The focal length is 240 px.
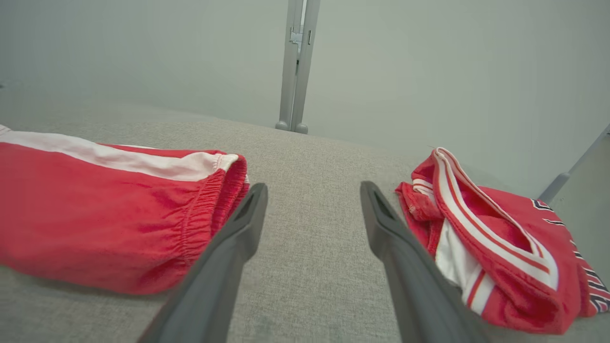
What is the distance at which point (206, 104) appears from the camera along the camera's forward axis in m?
0.695

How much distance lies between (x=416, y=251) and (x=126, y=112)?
456mm

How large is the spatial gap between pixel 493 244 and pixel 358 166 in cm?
18.4

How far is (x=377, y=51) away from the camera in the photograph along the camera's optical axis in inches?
23.44

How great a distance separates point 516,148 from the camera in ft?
2.394

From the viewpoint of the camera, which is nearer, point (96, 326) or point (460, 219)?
point (96, 326)

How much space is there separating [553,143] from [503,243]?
86.0 centimetres

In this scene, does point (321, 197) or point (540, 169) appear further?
point (540, 169)

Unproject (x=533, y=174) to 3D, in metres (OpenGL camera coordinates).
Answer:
(0.813, -0.011, -0.789)

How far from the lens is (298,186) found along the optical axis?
10.68 inches

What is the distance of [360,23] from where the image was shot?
0.563 metres

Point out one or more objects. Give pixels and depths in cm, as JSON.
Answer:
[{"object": "upright grey metal post", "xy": [296, 67], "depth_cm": 63.1}, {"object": "slanted grey bar", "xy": [556, 184], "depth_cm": 80.8}]

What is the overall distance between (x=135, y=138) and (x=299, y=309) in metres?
0.299

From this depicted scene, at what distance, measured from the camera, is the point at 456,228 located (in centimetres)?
20.0

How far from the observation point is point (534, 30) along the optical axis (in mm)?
539

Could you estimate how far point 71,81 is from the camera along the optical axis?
66.7 centimetres

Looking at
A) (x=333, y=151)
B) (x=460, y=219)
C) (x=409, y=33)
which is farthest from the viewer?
(x=409, y=33)

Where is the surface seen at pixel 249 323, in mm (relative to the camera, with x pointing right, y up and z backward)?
(-35, -101, -153)
